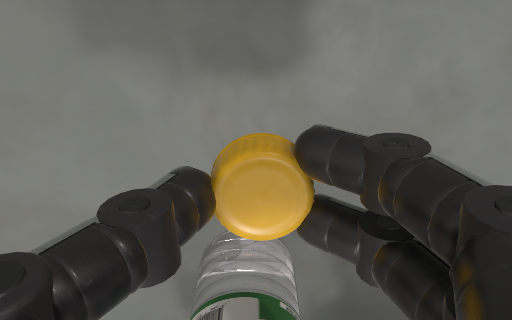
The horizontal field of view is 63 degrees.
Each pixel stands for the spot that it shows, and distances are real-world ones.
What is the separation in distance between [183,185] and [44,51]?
160mm

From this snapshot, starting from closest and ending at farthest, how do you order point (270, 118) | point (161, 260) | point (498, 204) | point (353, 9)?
point (498, 204)
point (161, 260)
point (353, 9)
point (270, 118)

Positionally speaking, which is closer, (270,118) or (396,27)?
(396,27)

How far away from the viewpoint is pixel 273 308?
211 millimetres

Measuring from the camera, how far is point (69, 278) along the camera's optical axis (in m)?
0.084

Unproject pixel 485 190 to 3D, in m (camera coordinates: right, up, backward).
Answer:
(0.043, -0.006, -0.079)

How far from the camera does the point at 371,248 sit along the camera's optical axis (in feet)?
0.360

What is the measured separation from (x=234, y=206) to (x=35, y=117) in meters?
0.174

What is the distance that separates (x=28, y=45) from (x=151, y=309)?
0.193 m

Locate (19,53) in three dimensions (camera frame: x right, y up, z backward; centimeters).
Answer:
(-12.7, 5.7, -22.7)

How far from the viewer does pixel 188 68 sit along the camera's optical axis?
0.756ft

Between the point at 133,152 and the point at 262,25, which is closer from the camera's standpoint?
the point at 262,25

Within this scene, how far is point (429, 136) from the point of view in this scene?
248 millimetres

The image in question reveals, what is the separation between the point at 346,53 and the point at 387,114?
0.044 meters

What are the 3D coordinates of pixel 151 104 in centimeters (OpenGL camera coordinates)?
(-5.9, 3.2, -23.9)

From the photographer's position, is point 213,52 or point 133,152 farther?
point 133,152

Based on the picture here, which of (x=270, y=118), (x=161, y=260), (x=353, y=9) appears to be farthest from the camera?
(x=270, y=118)

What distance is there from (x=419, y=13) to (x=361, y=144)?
5.74 inches

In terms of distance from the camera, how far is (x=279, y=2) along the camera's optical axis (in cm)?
21.6

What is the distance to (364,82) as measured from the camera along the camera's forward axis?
0.234 metres

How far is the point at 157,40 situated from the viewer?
0.735 ft

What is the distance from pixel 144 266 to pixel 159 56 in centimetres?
15.6

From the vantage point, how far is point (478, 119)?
0.799 feet
